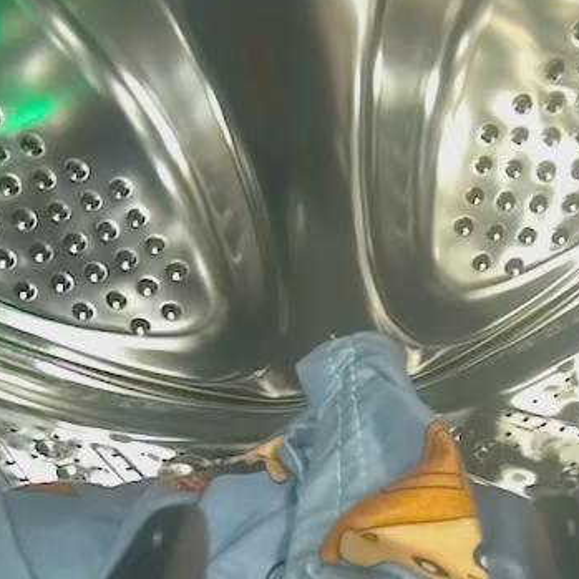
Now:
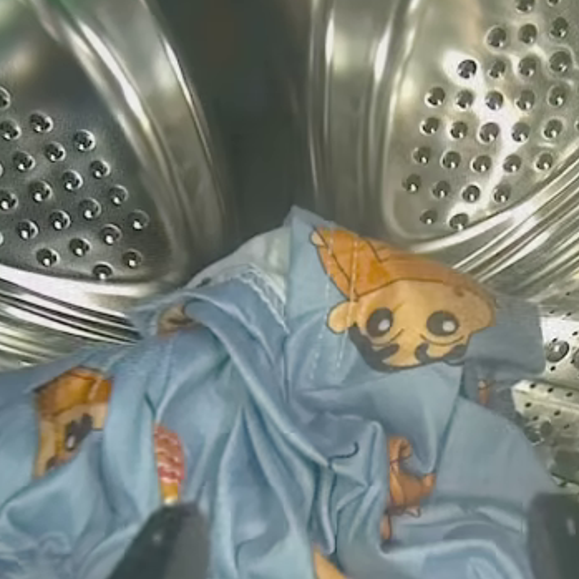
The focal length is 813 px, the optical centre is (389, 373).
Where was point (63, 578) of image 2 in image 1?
out of view
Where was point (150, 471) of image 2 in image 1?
hidden
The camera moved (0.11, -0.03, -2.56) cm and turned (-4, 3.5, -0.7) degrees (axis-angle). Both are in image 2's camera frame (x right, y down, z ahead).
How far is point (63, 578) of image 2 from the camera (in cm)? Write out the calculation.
Same point in image 1: out of view, so can't triangulate
Depth ≈ 17.5 cm
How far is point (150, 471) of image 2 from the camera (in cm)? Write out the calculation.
Same point in image 1: hidden, so can't triangulate
Depth ≈ 18.9 cm
